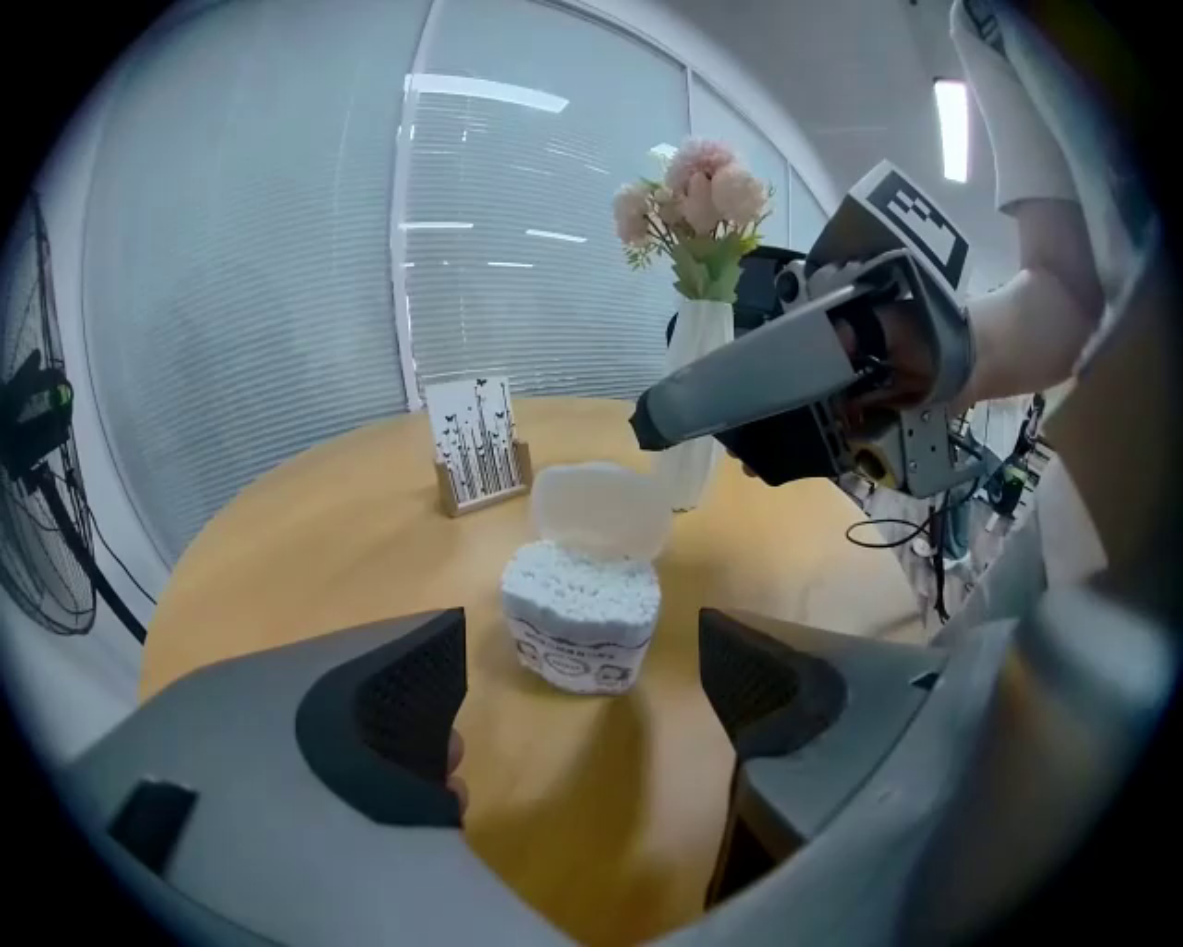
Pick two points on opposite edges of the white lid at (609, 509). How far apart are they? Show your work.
Physical size: about 7.0 cm
Edge pixels: (533, 503), (671, 515)
Size in pixels = sqrt((671 - 533)^2 + (515 - 503)^2) = 139 px
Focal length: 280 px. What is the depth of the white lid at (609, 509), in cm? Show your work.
Distance from the camera = focal length * physical size / size in pixels = 280 * 7.0 / 139 = 14.1 cm
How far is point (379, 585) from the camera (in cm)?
18.9
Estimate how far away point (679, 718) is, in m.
0.120
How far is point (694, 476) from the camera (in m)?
0.280
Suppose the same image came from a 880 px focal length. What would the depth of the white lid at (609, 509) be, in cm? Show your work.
Distance from the camera = focal length * physical size / size in pixels = 880 * 7.0 / 139 = 44.3 cm
